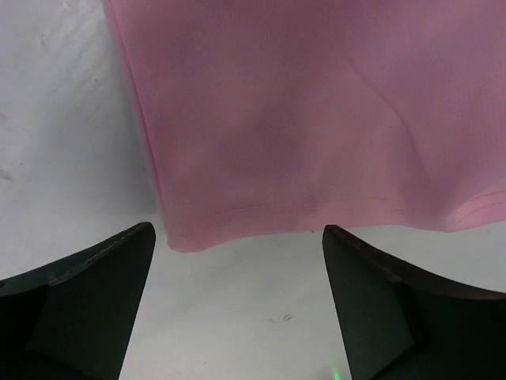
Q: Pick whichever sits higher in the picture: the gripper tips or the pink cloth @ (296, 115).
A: The pink cloth @ (296, 115).
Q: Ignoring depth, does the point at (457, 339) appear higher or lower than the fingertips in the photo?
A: Lower.
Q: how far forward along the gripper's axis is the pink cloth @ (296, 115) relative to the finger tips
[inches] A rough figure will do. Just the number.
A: 1
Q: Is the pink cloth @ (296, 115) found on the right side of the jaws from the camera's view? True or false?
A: True.
